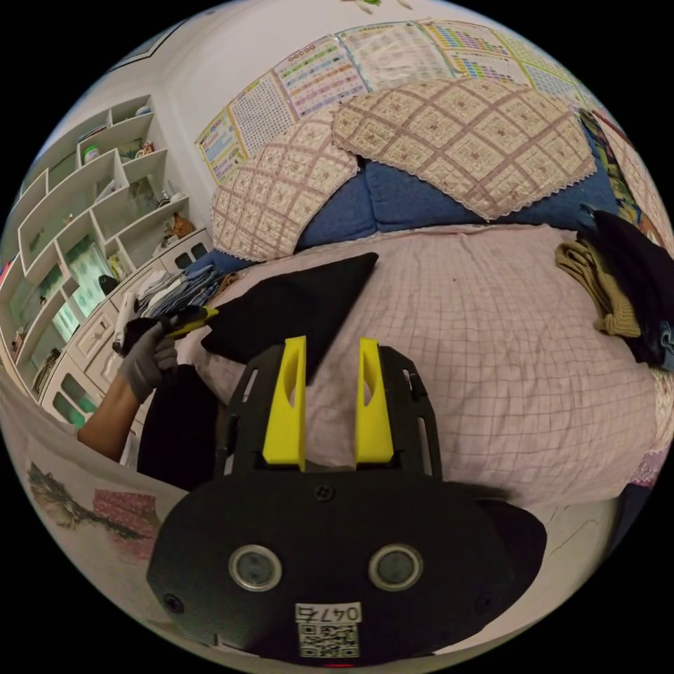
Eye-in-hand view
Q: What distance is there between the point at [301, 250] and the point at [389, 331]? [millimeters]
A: It's about 951 millimeters.
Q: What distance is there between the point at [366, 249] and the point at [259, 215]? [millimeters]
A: It's about 801 millimeters.
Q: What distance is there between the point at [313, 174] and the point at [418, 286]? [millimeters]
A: It's about 879 millimeters.
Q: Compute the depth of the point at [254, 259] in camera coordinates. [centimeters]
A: Around 122.2 centimeters.
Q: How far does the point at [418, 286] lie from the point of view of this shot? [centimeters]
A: 44.8 centimeters.
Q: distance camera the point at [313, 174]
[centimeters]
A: It's 79.7 centimeters away.
